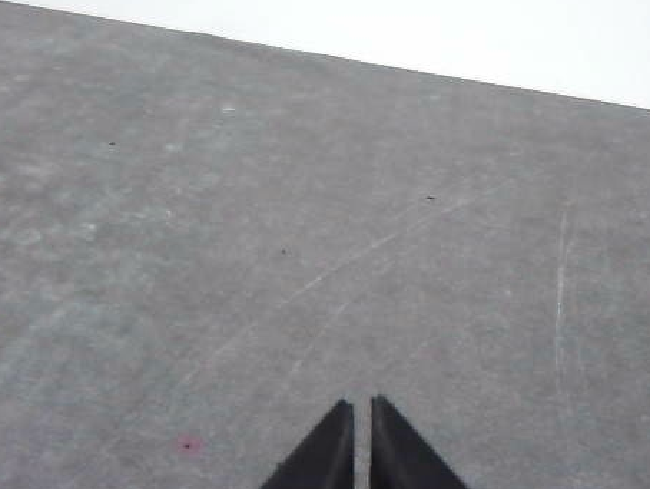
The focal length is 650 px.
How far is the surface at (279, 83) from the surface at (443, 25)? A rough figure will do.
approx. 7 in
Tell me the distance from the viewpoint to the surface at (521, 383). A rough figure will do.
approx. 12 in
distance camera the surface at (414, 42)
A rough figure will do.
approx. 27 in
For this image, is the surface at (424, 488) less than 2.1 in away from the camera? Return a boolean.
false
